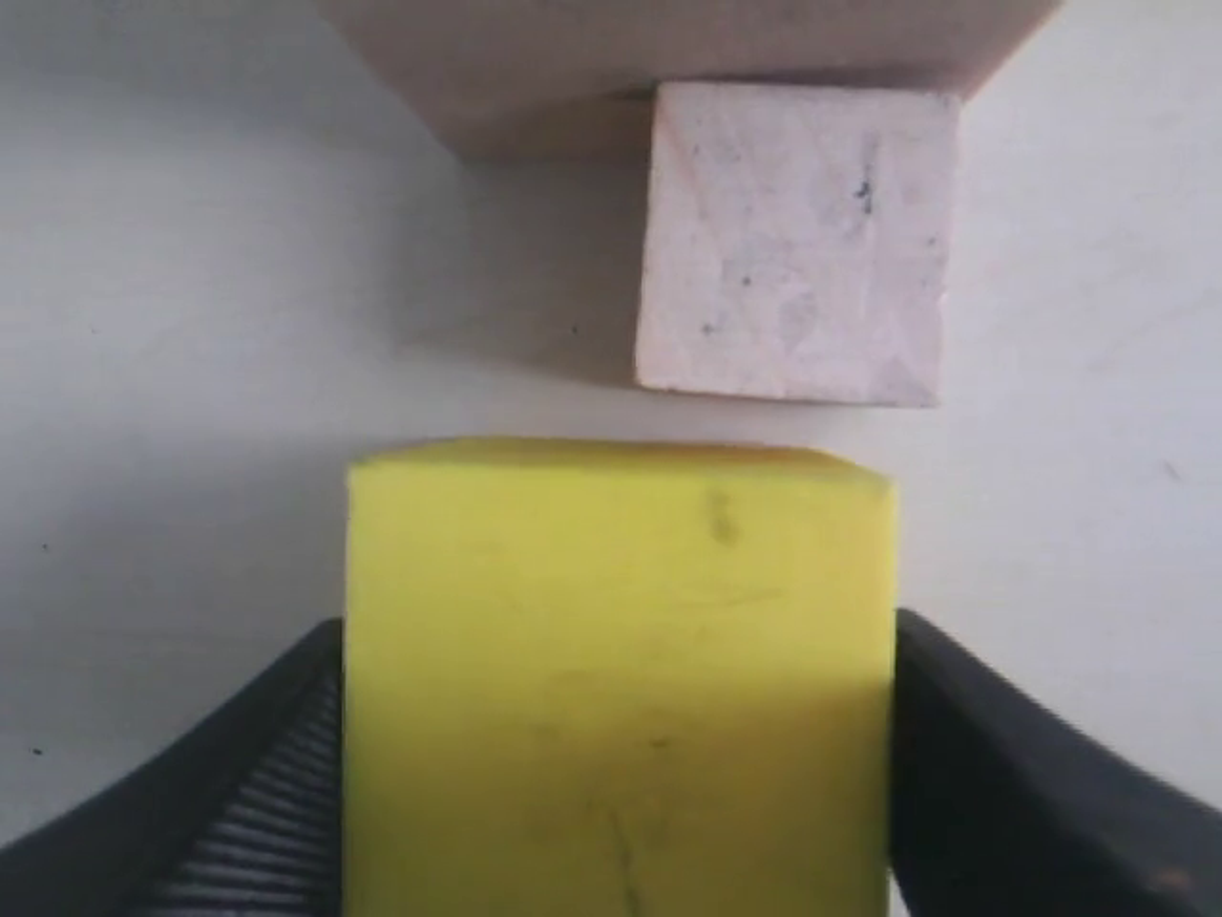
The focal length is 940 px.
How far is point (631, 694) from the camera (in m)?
0.098
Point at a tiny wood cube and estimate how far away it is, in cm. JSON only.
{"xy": [799, 234], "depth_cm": 12.1}
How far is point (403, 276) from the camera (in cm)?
16.7
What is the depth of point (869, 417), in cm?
16.1
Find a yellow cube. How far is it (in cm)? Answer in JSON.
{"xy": [621, 650], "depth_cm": 9.8}
